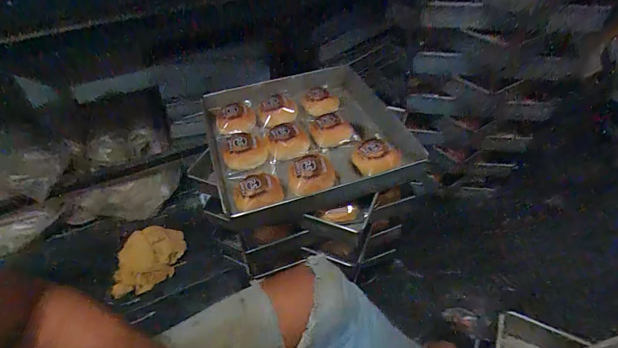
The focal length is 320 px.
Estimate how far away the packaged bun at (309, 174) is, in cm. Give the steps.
Edge pixels: (288, 174), (336, 174)
Actual span ~ 10.1 cm
Apparent span = 336 - 288 = 48 px
Depth = focal length * actual span / apparent span = 320 * 10.1 / 48 = 67.3 cm
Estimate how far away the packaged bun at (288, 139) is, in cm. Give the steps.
Edge pixels: (268, 141), (310, 141)
Actual span ~ 9.4 cm
Apparent span = 310 - 268 = 42 px
Depth = focal length * actual span / apparent span = 320 * 9.4 / 42 = 71.6 cm
